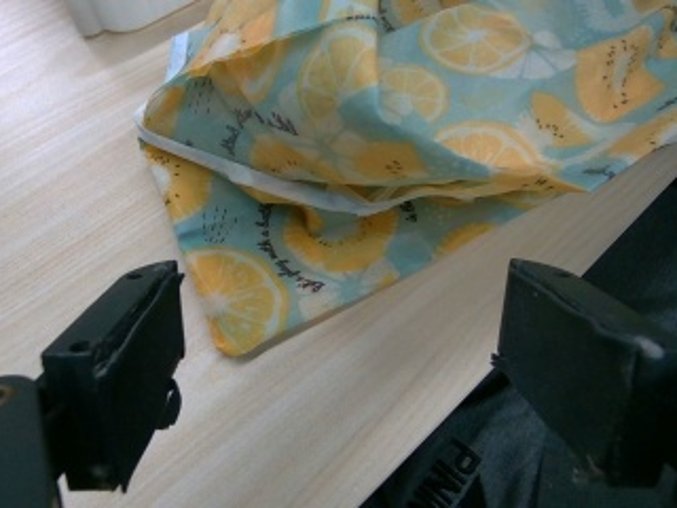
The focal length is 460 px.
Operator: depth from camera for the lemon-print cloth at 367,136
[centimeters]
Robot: 12.7 cm
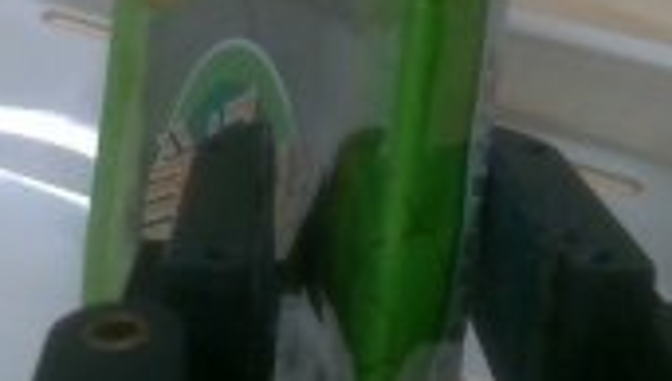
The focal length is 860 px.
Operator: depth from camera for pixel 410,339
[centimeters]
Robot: 8.1 cm
